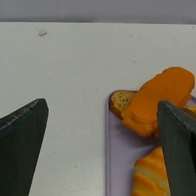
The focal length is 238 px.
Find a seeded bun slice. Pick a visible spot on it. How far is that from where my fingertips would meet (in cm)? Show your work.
Where the fingertips would meet: pixel (100, 105), depth ≈ 14.9 cm
Seeded bun slice: pixel (120, 102), depth ≈ 50.4 cm
Forward = object depth − fingertip depth = 50.4 − 14.9 = 35.5 cm
Right of the fingertips ≈ 2.9 cm
Down from the fingertips ≈ 3.3 cm
Straight-line distance = √(forward² + right² + down²) = √(35.5² + 2.9² + 3.3²) = 35.8 cm
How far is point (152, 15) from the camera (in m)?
0.737
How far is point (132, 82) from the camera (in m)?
0.582
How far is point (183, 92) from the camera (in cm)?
50.4
